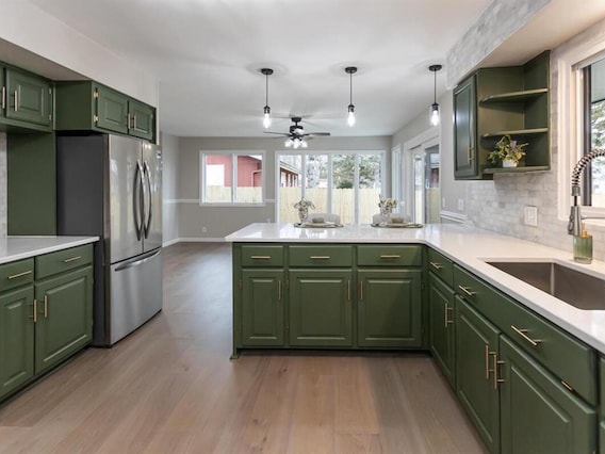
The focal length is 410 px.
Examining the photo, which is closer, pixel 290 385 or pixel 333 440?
pixel 333 440

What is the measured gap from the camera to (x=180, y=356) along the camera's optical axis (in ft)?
9.98

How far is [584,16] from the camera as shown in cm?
198

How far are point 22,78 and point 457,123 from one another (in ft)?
10.3

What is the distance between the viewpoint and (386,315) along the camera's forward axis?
2.93 metres

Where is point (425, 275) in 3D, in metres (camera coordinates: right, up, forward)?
(0.86, -0.34, 2.86)

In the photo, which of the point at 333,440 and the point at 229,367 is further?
the point at 229,367

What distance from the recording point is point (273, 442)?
6.45 feet

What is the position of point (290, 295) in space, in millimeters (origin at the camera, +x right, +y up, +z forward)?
(-88, -496, 2956)

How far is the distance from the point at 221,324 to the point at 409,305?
1762 millimetres

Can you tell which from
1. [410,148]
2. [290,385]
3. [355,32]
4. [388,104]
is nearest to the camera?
[290,385]

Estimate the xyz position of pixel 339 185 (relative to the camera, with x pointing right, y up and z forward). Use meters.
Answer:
(0.85, 0.95, 9.49)

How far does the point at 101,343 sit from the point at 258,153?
684 cm

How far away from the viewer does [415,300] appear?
2.90 meters

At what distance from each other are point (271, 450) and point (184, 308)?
8.58 feet

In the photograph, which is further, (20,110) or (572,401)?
(20,110)

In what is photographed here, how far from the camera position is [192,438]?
2010 millimetres

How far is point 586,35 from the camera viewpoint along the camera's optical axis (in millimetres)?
2144

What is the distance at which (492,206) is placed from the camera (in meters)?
3.32

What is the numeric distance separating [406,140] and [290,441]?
21.4ft

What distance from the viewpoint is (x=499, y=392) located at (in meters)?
1.63

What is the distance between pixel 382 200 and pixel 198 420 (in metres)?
2.58

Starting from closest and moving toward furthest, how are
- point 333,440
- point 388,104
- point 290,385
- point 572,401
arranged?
point 572,401 → point 333,440 → point 290,385 → point 388,104
